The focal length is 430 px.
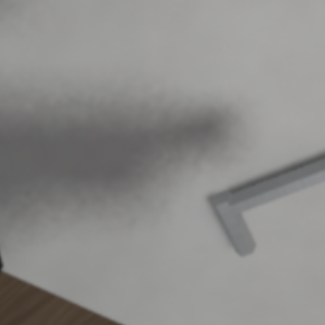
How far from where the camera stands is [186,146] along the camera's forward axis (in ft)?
0.578

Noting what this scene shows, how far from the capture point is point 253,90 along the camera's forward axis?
0.162m

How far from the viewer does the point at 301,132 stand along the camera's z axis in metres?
0.169

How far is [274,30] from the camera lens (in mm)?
150

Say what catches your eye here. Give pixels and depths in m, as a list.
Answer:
- hex key [288,184]: 0.172 m
